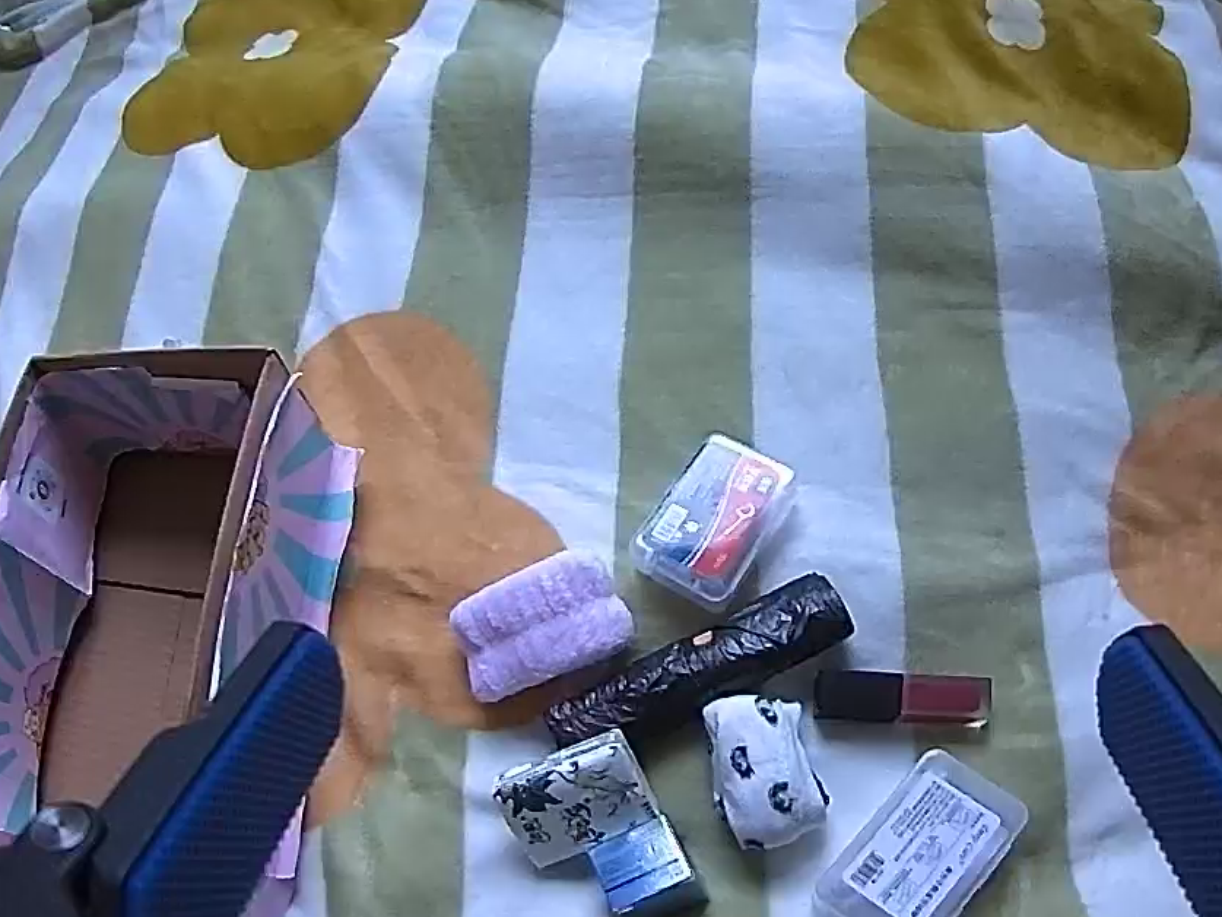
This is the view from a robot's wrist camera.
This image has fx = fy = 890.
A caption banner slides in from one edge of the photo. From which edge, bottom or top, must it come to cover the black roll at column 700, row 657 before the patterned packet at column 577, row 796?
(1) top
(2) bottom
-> (1)
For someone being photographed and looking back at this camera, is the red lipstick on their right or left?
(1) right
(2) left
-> (2)
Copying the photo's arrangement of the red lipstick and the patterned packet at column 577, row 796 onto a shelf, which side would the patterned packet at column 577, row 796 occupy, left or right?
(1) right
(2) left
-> (2)
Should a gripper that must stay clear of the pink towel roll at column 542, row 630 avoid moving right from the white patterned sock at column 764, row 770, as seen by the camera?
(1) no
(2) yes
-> (1)
